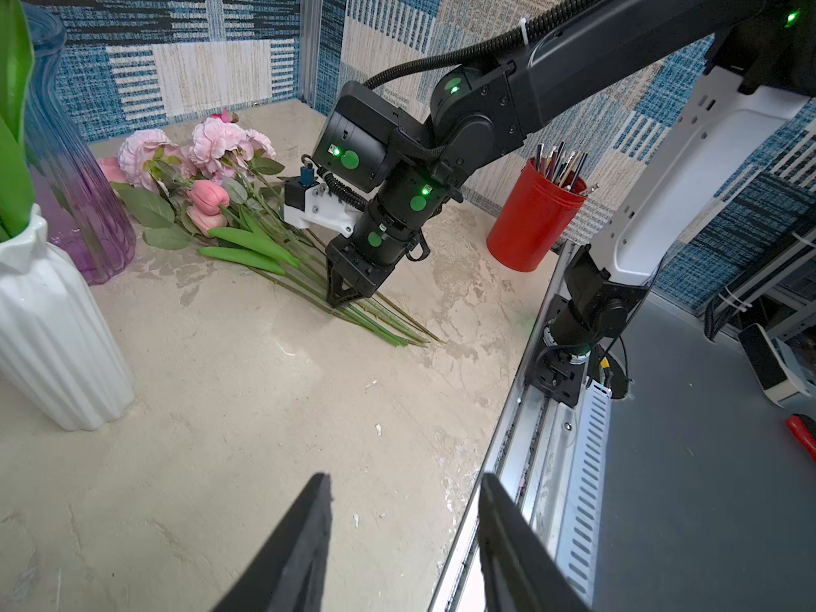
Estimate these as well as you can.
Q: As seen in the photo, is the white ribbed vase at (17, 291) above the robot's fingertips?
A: yes
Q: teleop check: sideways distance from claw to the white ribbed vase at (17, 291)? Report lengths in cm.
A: 21.9 centimeters left
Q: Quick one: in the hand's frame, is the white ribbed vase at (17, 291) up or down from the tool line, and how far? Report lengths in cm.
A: 0.4 centimeters up
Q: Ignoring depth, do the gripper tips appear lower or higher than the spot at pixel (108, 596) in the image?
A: higher
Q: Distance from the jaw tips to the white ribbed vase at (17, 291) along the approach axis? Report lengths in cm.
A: 11.0 centimeters
